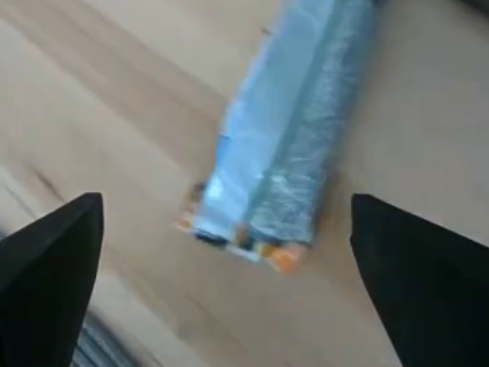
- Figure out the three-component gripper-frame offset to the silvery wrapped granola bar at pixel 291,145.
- Right: 0.7 inches, up: 0.5 inches and forward: 0.5 inches
